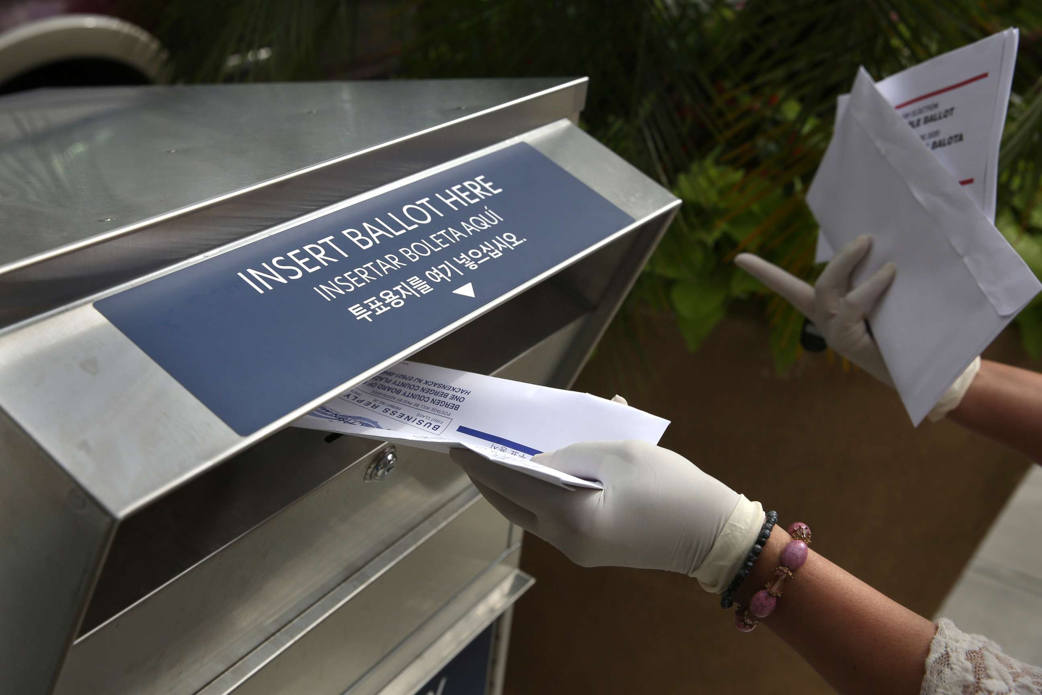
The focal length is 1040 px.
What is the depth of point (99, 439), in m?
0.396
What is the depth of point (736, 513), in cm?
56.9
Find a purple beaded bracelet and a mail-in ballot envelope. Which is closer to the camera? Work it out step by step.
Purple beaded bracelet: at (778, 579), depth ≈ 58.6 cm
Mail-in ballot envelope: at (481, 418), depth ≈ 49.5 cm
Depths: 49.5 < 58.6
Answer: mail-in ballot envelope
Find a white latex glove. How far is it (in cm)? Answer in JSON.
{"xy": [627, 508], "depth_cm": 54.4}
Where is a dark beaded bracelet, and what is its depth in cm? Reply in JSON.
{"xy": [749, 561], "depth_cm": 58.1}
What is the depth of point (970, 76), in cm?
61.8
